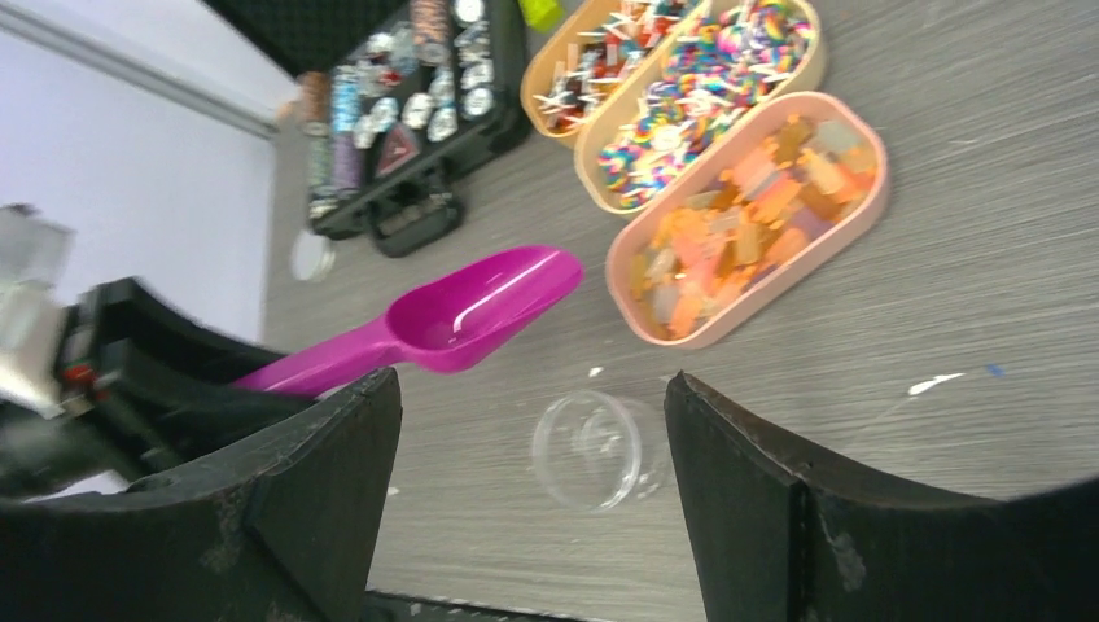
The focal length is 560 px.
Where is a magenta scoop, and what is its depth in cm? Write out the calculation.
Location: (451, 320)
Edges: (294, 393), (582, 266)
Span in the image = √((582 - 294)² + (393 - 266)²) = 315 px
Actual span ≈ 17.6 cm
Distance from the camera = focal length × actual span / span in the image = 560 × 17.6 / 315 = 31.3 cm
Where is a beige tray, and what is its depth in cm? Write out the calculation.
Location: (818, 106)
Edges: (624, 315), (867, 126)
Span in the image = √((867 - 624)² + (315 - 126)²) = 308 px
Actual span ≈ 19.1 cm
Distance from the camera = focal length × actual span / span in the image = 560 × 19.1 / 308 = 34.7 cm
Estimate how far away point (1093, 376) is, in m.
0.281
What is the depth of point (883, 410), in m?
0.335
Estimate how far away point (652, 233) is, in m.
0.429
